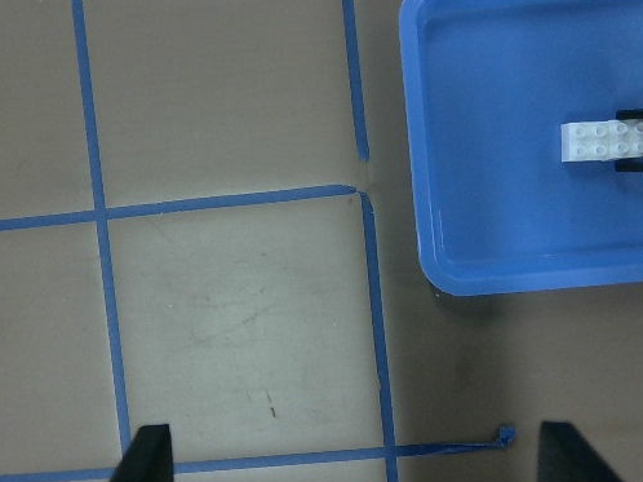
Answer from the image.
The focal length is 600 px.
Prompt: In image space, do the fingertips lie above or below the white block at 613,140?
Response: below

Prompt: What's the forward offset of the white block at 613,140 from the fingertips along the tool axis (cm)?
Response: 35

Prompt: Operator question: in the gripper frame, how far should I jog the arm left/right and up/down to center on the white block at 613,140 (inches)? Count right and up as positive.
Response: [9, 3]

